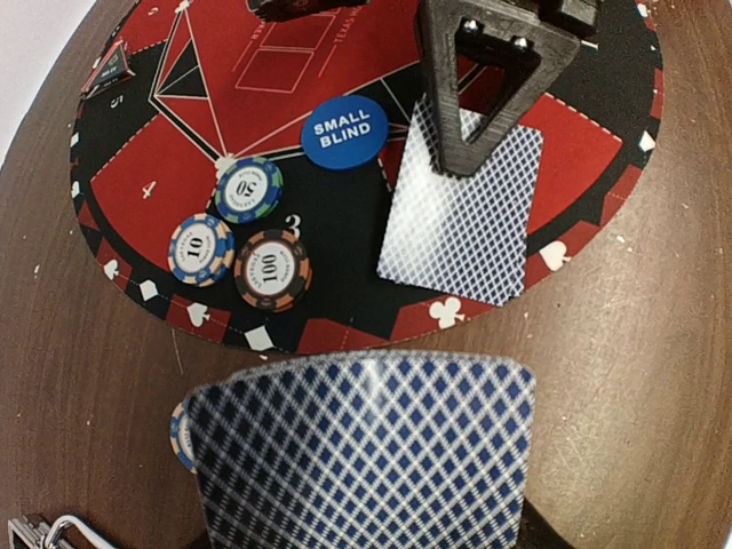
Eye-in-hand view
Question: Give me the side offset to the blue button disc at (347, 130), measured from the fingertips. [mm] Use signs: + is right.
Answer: -18

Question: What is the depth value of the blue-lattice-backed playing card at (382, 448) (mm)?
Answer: 64

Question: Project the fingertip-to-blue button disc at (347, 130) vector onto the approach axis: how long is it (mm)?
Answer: 149

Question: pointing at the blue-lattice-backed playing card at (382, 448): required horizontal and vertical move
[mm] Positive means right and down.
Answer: [0, -34]

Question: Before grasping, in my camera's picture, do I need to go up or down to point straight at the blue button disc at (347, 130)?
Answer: up

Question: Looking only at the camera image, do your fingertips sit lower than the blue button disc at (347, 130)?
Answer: yes

